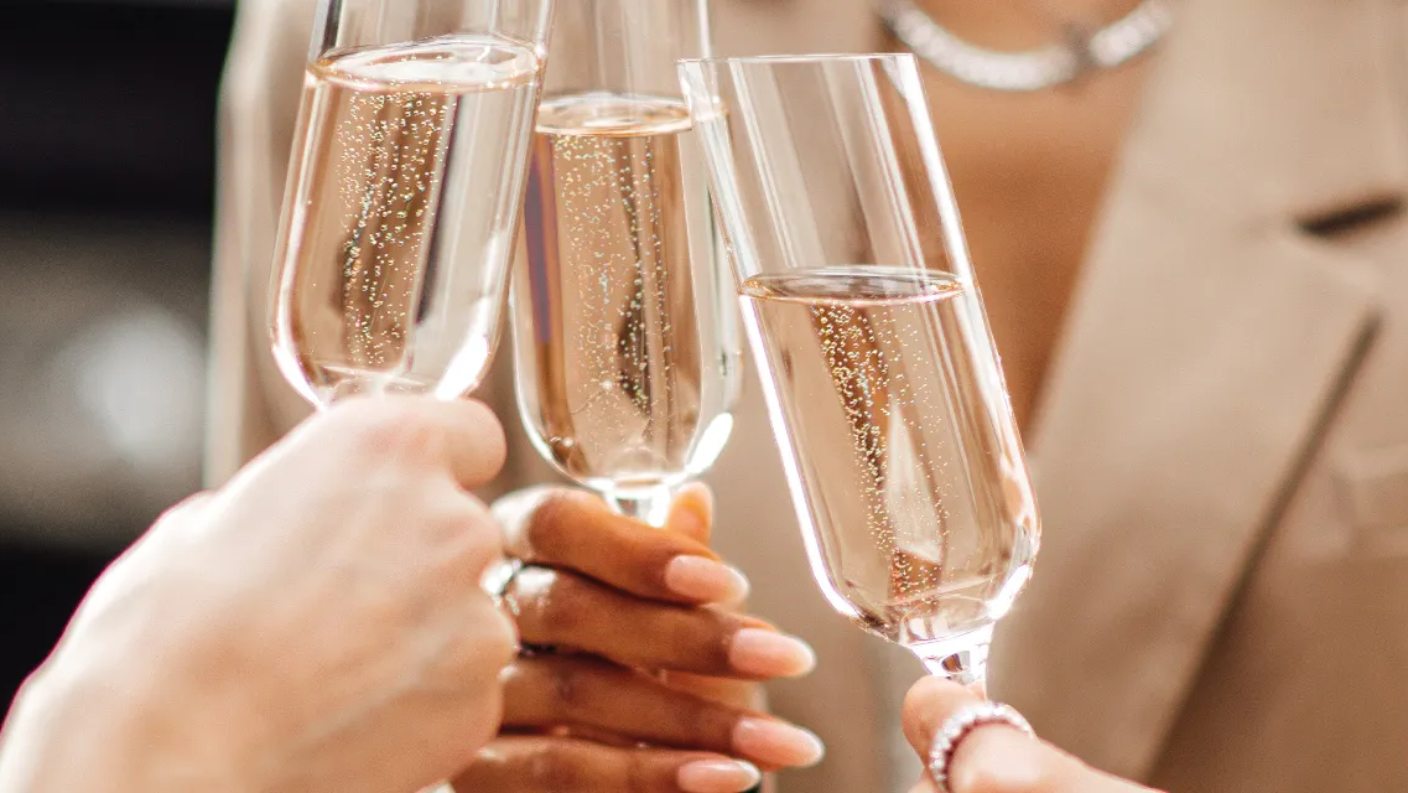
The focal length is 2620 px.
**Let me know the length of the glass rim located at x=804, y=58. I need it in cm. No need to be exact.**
5 centimetres

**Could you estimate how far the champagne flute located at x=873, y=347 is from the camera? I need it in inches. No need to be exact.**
23 inches

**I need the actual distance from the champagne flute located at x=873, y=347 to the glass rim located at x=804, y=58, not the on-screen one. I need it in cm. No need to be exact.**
7 centimetres

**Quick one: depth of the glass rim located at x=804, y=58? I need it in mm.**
599 millimetres

